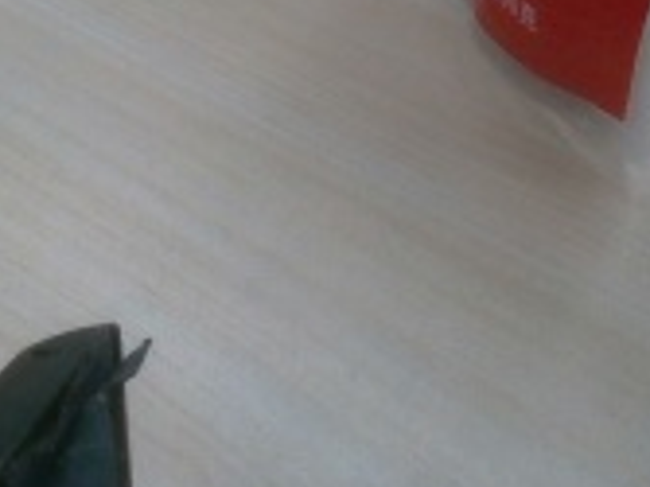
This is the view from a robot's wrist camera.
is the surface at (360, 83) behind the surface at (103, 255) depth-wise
Yes.
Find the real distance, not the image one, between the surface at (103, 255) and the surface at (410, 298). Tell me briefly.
0.060 m
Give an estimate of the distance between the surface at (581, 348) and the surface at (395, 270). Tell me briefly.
0.037 m or so.
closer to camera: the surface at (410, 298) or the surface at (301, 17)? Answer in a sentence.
Pretty sure it's the surface at (410, 298).
